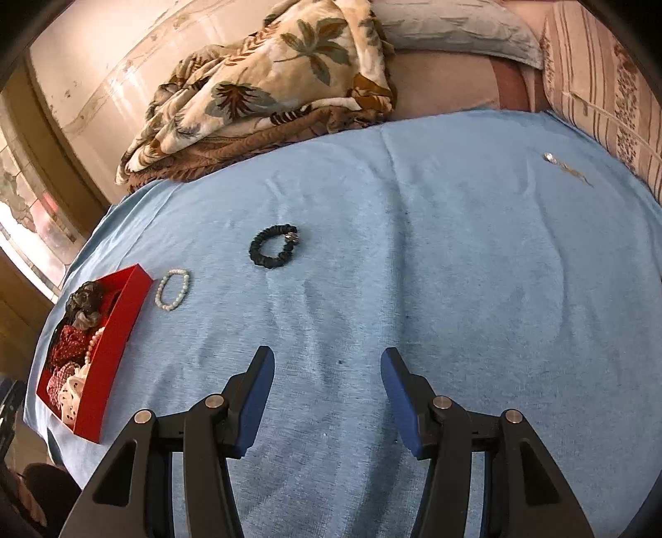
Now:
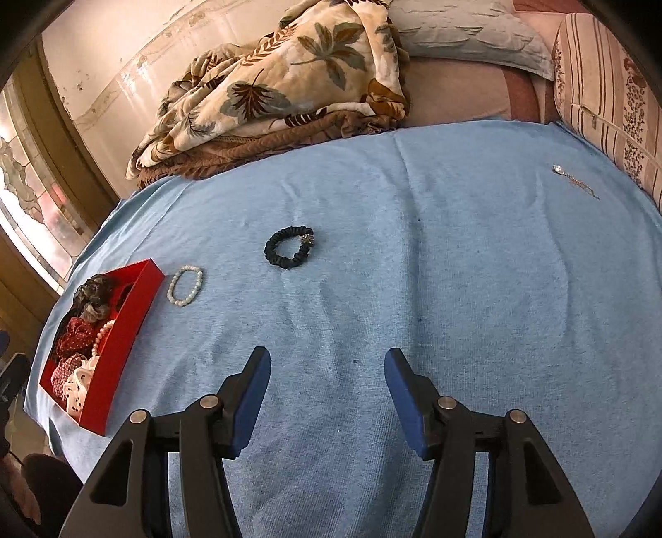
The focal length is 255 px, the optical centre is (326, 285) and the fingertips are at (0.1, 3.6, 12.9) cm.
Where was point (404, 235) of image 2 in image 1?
[390, 229]
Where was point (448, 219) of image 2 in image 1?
[436, 210]
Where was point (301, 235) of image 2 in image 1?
[285, 233]
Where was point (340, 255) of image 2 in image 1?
[324, 252]
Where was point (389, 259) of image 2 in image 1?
[374, 255]
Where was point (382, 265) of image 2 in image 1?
[367, 260]
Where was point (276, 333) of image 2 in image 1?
[260, 335]
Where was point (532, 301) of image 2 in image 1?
[525, 291]
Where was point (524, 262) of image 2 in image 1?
[516, 251]
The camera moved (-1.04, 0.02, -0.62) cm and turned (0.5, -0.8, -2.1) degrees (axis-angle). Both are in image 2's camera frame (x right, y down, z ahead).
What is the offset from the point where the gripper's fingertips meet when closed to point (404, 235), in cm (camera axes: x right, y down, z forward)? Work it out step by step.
Match in image 1: (390, 229)
Lens distortion: small
With the camera's turn undone = (390, 229) rotated by (-0.5, 0.8, 2.1) degrees = (396, 234)
Shift in x = 396 - 404 = -8 px, too small to triangulate
Depth by eye ≈ 22.6 cm
Right of the camera ≈ 7.3 cm
Down from the camera ≈ -4.7 cm
Offset = (right, down, depth) - fingertips = (7.3, -4.7, 22.6) - (0.1, 3.6, 12.9) = (7.2, -8.3, 9.7) cm
If I closed now, would that point be between the fingertips? no
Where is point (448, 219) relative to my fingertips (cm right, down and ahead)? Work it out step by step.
Match in image 1: (436, 210)
Lens distortion: too large to triangulate
Depth by eye ≈ 22.5 cm
Right of the camera ≈ 12.0 cm
Down from the camera ≈ -6.6 cm
Offset = (right, down, depth) - fingertips = (12.0, -6.6, 22.5) - (0.1, 3.6, 12.9) = (11.9, -10.2, 9.6) cm
If I closed now, would that point be between the fingertips? no
